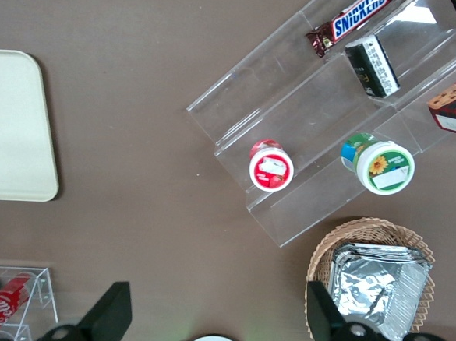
The left/right gap between the gripper fingers and the white lid located at (270, 166) measures 0.048 meters right.
Aligning the fingers with the white lid located at (270, 166), as seen in the wrist camera, takes a vertical move of 0.042 meters up.
Ignoring sideways offset, the white lid located at (270, 166) is ahead of the fingertips along the approach axis by 0.226 meters.
